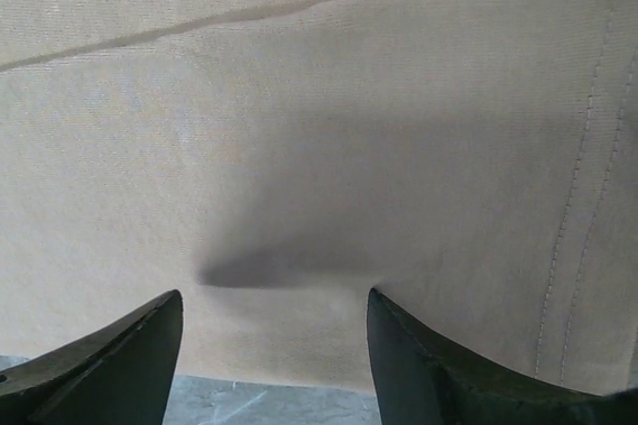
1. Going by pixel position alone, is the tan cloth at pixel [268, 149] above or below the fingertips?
above
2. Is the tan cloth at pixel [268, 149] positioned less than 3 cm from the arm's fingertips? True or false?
false
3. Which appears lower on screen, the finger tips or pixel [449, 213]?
the finger tips
